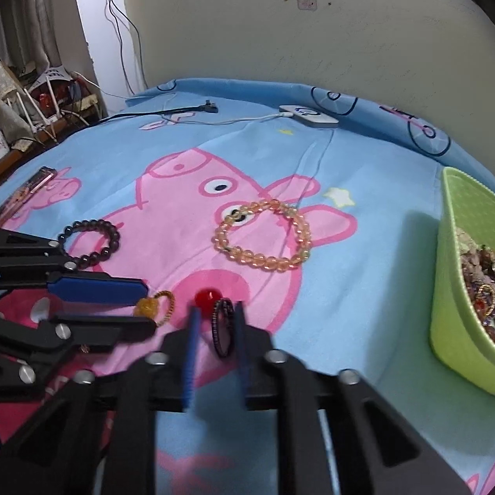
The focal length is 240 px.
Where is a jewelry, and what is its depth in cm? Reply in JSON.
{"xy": [279, 264], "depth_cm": 14.3}
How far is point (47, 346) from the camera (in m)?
0.074
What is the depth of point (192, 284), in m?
0.144
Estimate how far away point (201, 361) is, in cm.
11.2
